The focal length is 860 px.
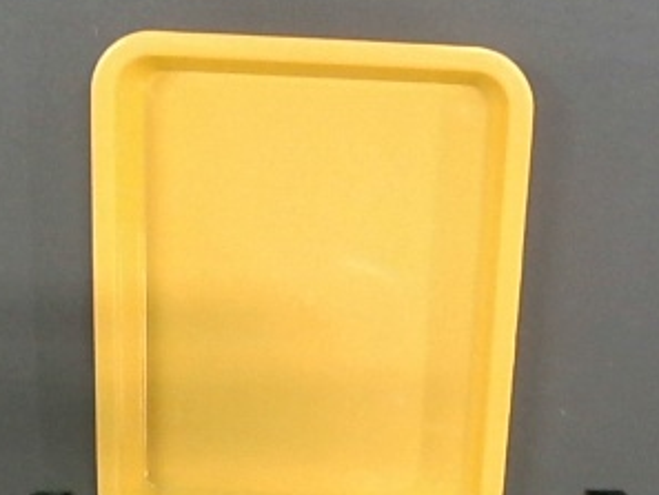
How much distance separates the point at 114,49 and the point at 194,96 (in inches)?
2.26

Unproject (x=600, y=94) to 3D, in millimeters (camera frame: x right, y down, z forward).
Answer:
(168, -95, 523)

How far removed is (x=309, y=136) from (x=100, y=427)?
0.761ft

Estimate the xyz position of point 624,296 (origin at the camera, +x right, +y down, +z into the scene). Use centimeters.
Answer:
(19.1, 3.2, 54.9)

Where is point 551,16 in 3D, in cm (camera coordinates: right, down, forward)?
(13.6, -14.2, 51.6)

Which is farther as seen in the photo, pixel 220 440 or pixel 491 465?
pixel 220 440

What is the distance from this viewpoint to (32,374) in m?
0.595

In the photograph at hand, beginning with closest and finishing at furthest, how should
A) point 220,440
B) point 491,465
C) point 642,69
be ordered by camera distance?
point 642,69 < point 491,465 < point 220,440

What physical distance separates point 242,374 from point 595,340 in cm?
23.4

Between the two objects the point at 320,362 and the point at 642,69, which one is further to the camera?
the point at 320,362

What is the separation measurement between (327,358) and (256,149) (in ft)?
0.476

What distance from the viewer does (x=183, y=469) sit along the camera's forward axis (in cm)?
59.9

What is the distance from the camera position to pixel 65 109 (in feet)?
1.819

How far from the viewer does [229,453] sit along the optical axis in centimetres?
59.3

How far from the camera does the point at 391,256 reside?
55.4 cm

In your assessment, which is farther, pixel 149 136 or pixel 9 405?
pixel 9 405

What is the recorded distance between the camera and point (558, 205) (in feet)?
1.770

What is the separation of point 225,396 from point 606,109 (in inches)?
12.24

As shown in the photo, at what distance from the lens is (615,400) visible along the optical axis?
56.4 cm

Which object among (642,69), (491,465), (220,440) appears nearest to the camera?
(642,69)

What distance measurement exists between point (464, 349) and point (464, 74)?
179 millimetres

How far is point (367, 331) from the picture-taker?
1.859 ft

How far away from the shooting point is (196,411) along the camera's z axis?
0.589 meters
